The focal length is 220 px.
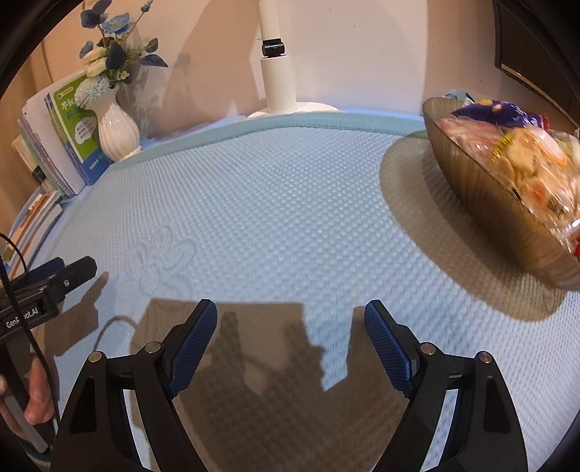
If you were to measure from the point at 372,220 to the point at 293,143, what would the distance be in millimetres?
139

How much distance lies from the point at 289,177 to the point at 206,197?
0.085 metres

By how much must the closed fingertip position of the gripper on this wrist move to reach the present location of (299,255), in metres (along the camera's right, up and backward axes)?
(0.007, 0.028, -0.022)

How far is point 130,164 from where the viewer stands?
12.35 inches

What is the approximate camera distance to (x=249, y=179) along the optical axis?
21.7 cm

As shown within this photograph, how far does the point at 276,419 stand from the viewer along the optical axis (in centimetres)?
8.9

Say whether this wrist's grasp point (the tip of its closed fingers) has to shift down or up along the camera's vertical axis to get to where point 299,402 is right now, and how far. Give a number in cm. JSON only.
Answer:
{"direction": "down", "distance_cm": 4.6}

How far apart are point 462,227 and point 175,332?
208mm

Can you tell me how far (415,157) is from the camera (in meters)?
0.209

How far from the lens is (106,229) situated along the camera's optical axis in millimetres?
207

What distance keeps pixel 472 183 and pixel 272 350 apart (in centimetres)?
15.7

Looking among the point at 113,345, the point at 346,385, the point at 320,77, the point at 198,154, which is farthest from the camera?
the point at 320,77

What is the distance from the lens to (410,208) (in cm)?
16.5

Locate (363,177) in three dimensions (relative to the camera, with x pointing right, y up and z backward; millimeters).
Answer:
(72, 63, -199)

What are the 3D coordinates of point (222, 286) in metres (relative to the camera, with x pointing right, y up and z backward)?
(-0.044, -0.030, -0.144)

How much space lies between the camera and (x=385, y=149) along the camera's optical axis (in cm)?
22.1

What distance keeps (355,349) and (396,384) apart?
43 millimetres

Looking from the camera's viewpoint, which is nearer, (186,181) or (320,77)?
(186,181)

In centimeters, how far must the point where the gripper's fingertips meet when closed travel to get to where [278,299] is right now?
0.9

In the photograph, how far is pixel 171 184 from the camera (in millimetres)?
238

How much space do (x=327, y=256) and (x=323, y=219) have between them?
35mm

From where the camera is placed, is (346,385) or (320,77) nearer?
(346,385)

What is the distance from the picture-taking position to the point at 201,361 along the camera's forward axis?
11.3 centimetres

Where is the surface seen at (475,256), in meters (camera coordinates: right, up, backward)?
(0.143, -0.010, -0.124)

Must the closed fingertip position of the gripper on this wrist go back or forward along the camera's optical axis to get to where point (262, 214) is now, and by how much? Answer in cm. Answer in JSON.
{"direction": "forward", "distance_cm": 5.3}

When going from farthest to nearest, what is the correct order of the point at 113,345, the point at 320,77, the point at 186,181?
the point at 320,77
the point at 186,181
the point at 113,345

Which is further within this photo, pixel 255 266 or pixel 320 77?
pixel 320 77
